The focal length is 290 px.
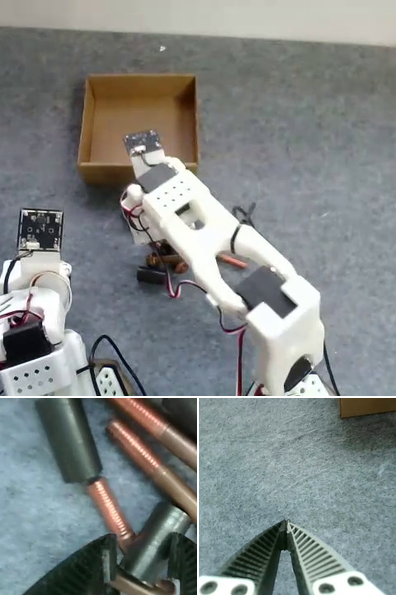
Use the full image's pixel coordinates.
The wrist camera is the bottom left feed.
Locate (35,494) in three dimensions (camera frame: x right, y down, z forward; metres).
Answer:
(-0.028, -0.001, 0.138)

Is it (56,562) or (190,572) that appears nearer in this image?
(190,572)

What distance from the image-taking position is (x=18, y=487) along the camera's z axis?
0.137 m

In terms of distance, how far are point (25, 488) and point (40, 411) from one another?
41 millimetres

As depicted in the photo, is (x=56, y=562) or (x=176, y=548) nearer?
(x=176, y=548)

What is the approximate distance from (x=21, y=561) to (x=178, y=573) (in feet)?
0.274

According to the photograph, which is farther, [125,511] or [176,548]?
[125,511]

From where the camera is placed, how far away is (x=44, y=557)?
0.496ft

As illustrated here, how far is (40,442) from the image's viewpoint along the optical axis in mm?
128

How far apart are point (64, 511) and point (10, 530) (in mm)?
29

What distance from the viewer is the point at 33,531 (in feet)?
0.479

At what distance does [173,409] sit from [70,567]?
6.7 cm

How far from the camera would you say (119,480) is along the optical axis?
5.10 inches

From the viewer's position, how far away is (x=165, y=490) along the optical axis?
120mm

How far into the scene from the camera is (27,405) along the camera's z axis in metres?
0.122

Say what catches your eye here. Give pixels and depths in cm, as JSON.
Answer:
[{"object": "sleeve", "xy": [158, 528], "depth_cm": 12.0}]

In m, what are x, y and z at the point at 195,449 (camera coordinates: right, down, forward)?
(0.037, -0.018, 0.110)

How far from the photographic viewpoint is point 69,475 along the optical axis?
4.65 inches
